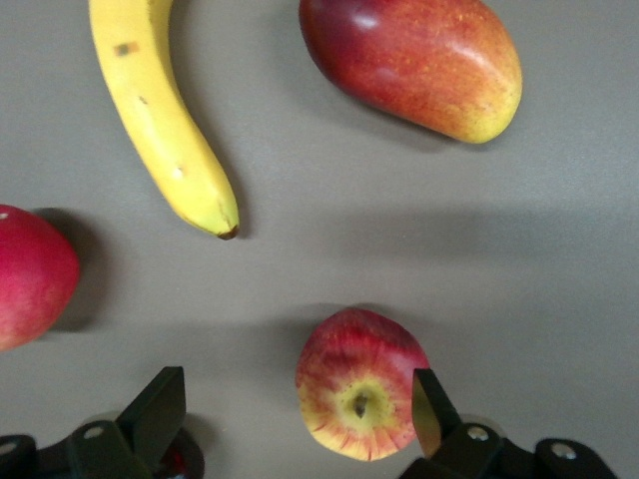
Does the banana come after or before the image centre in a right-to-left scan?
After

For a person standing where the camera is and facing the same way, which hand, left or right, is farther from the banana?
Right

